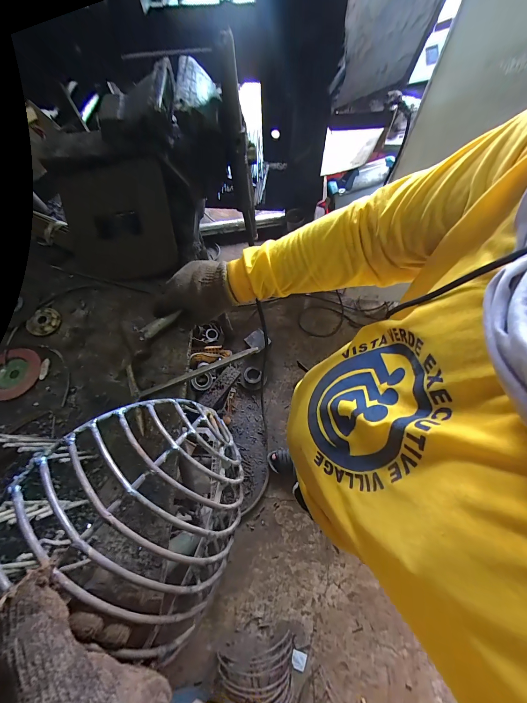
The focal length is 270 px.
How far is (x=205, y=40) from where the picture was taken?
0.823 meters

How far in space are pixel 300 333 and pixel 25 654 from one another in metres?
1.327

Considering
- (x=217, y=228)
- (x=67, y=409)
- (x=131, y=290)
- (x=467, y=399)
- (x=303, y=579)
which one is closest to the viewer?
(x=467, y=399)

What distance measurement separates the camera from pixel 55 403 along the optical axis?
1.507 feet

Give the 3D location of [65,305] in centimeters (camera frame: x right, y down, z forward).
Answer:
(-37.7, -8.8, 52.3)

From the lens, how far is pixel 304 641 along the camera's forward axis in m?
1.004

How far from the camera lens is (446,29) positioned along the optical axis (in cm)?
94.8

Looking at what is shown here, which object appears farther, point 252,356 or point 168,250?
point 252,356

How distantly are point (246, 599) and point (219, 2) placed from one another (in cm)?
186.6

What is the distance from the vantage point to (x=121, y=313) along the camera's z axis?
20.14 inches

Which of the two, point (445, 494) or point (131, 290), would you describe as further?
point (131, 290)

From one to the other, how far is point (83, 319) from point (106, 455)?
1.291 ft

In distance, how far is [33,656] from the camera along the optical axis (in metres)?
0.143

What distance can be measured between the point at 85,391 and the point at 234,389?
0.866 m

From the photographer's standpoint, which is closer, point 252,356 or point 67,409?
point 67,409

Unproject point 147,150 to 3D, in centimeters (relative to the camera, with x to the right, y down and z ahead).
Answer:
(-18.0, -31.2, 42.5)

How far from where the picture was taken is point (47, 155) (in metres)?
0.471

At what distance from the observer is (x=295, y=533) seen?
112.0 centimetres

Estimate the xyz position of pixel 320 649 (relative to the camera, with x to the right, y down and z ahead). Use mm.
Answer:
(208, 1083, 996)

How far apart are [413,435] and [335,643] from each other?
1290 mm

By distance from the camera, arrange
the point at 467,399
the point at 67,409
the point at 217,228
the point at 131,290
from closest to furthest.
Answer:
the point at 467,399 → the point at 67,409 → the point at 131,290 → the point at 217,228

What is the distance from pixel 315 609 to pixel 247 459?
0.587 metres

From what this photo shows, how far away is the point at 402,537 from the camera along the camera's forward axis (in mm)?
183
